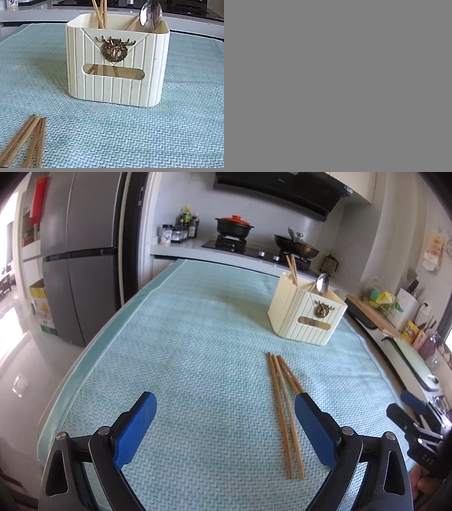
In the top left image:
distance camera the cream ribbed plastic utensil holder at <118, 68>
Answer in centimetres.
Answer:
It's roughly 34.9 centimetres from the lens.
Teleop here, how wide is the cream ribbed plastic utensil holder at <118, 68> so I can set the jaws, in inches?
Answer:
Probably around 6.0 inches.
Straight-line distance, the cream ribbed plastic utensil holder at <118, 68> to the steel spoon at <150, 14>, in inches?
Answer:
About 5.4 inches.
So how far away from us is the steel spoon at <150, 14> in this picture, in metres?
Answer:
I'd say 0.390 metres.
